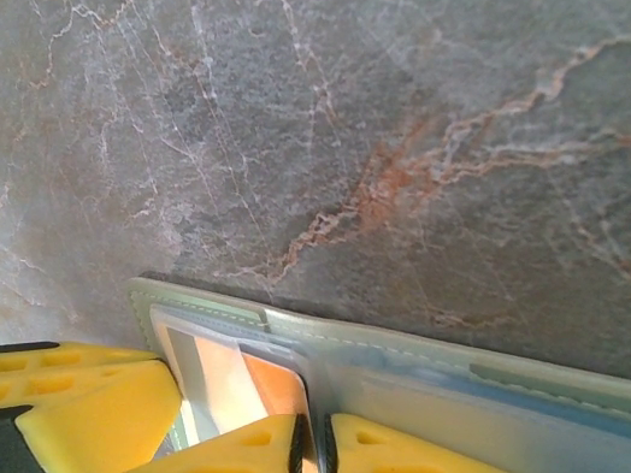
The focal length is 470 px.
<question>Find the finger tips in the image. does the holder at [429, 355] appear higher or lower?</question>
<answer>higher</answer>
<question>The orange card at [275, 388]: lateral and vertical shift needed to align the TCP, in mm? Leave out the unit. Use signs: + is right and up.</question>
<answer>-8, 5</answer>
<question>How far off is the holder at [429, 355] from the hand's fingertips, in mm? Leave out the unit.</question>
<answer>32</answer>
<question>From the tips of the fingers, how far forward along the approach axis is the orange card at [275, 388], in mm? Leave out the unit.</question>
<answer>7</answer>
